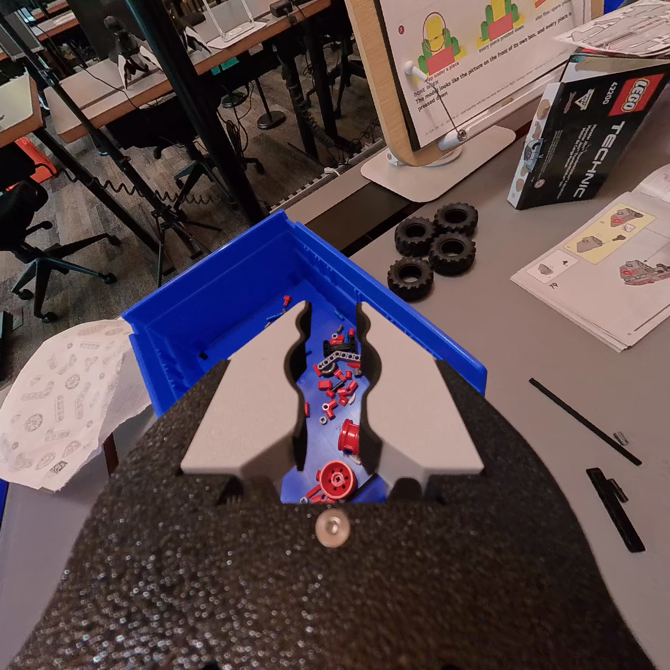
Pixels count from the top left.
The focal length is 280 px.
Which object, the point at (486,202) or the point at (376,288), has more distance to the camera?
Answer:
point at (486,202)
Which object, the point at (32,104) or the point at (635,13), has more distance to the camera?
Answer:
point at (32,104)
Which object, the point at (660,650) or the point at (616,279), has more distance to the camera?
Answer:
point at (616,279)
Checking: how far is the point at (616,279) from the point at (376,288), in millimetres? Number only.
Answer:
279
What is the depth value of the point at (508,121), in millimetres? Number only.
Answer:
497
